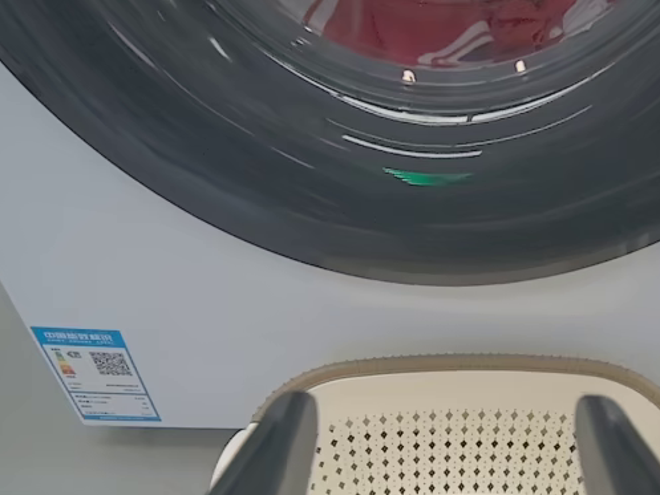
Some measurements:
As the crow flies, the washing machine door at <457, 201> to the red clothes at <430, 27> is 4.0 in.
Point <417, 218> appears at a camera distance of 13.5 in.
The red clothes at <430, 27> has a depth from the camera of 14.6 in.
